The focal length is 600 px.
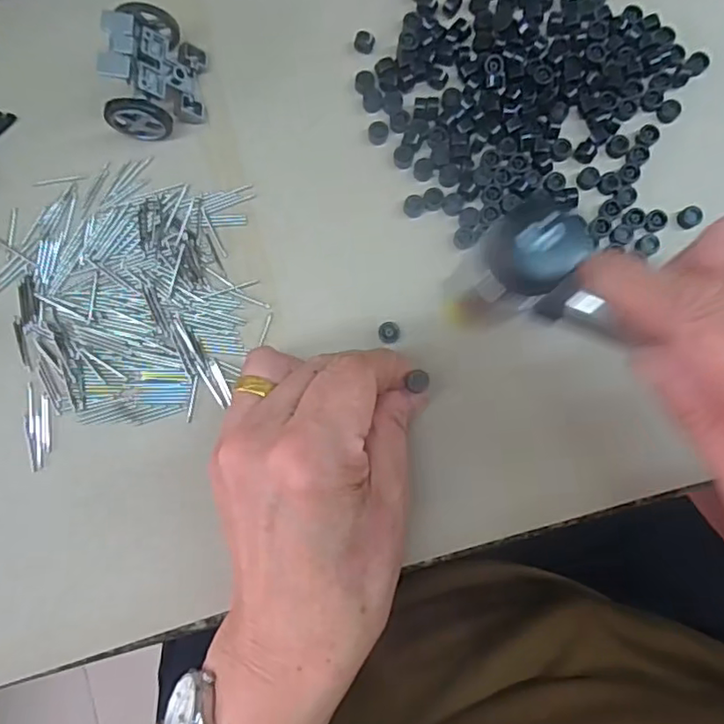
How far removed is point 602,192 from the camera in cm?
26.9

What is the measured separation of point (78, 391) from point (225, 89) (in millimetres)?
151

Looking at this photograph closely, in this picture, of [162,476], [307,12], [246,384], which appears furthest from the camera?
[307,12]

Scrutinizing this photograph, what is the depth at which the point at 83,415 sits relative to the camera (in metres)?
0.254

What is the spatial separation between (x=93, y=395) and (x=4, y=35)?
0.174m

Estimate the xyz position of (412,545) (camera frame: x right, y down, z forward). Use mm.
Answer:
(21, 78, 253)

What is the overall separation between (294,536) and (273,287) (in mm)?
117

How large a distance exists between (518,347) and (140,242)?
17.4 cm

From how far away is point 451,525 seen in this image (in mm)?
257

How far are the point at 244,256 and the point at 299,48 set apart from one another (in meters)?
0.101

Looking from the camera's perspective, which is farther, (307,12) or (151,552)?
(307,12)

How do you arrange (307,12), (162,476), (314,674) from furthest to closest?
(307,12)
(162,476)
(314,674)

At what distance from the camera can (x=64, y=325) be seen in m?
0.259

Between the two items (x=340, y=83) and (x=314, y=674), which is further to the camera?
(x=340, y=83)

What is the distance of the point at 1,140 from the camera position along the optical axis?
271 mm

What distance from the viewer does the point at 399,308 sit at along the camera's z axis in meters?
0.264

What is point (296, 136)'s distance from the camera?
0.273 m

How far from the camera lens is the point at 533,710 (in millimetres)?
243

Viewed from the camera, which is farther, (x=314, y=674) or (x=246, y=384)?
(x=246, y=384)

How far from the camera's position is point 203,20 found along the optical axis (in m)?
0.280

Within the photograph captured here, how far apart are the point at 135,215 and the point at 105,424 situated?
9.4 cm

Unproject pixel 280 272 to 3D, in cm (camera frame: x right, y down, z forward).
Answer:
(-3.6, -3.9, 26.4)

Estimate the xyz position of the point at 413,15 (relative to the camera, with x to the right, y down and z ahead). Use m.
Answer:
(0.023, -0.159, 0.279)
